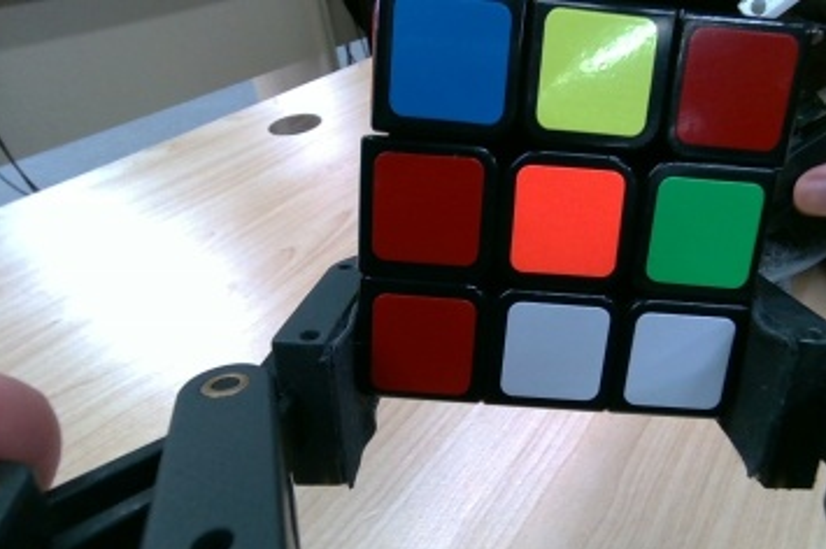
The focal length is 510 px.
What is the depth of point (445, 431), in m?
0.212
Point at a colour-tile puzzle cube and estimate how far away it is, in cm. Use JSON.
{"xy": [575, 152], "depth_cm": 7.6}
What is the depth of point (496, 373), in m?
0.084
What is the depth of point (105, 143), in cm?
137.3
